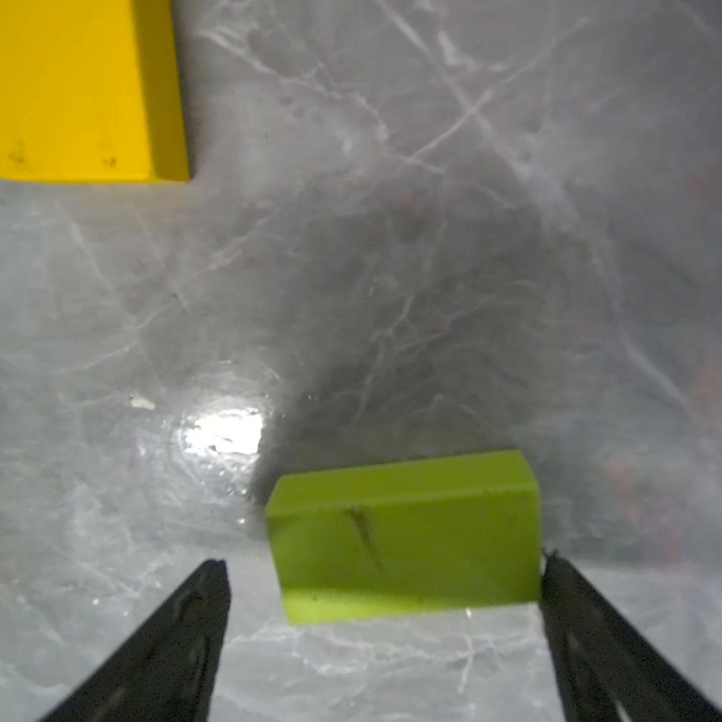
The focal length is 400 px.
- Could you estimate how far the yellow bar at (75, 64) is from the fingertips of the gripper in cm?
- 11.2 cm
- fingertips to the short green block, full move in tool frame pls
[cm]
- right: 0.8 cm, up: 1.5 cm, back: 0.0 cm
